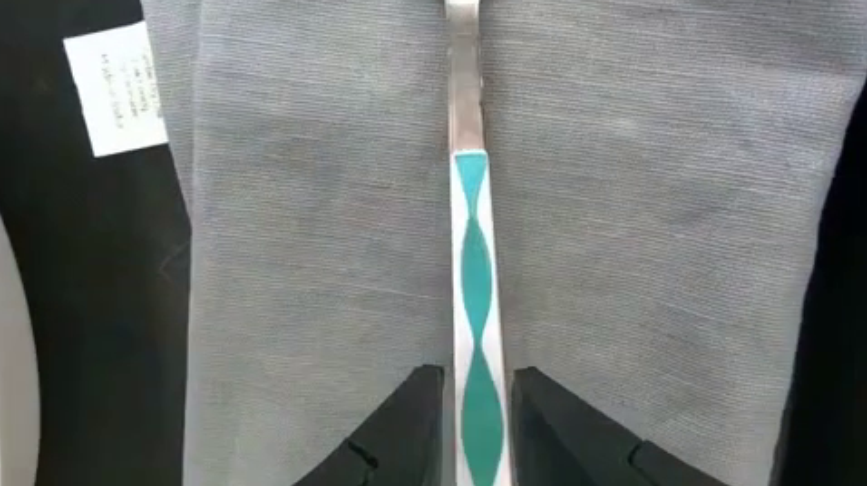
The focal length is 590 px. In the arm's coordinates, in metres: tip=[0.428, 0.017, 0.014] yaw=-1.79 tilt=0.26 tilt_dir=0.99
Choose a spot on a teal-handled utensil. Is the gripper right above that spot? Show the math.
Teal-handled utensil: pixel (472, 320)
Where the gripper would land: (494, 395)
Error right in the image ≈ -0.005 m
Error up in the image ≈ 0.012 m
Image right, in the arm's axes = (cos(yaw), sin(yaw)) = (cos(-1.79), sin(-1.79)) = (-0.217, -0.976)
Image up, in the arm's axes = (-sin(yaw), cos(yaw)) = (0.976, -0.217)
Move = error right × image right + error up × image up = -0.005 × (-0.217, -0.976) + 0.012 × (0.976, -0.217) = (0.013, 0.002) m
Goal = tip + move = (0.428, 0.017) + (0.013, 0.002) = (0.441, 0.019) m
Distance to move = √(0.013² + 0.002²) = 0.013 m
Lined up (within 0.02 m)? 0.013 < 0.02, so yes
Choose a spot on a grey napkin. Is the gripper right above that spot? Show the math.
Grey napkin: pixel (653, 193)
Where the gripper would land: (494, 395)
Error right in the image ≈ 0.027 m
Error up in the image ≈ 0.037 m
Image right, in the arm's axes = (cos(yaw), sin(yaw)) = (cos(-1.79), sin(-1.79)) = (-0.217, -0.976)
Image up, in the arm's axes = (-sin(yaw), cos(yaw)) = (0.976, -0.217)
Move = error right × image right + error up × image up = 0.027 × (-0.217, -0.976) + 0.037 × (0.976, -0.217) = (0.030, -0.034) m
Goal = tip + move = (0.428, 0.017) + (0.030, -0.034) = (0.458, -0.017) m
Distance to move = √(0.030² + (-0.034)²) = 0.045 m
Lined up (within 0.02 m)? 0.045 ≥ 0.02, so no
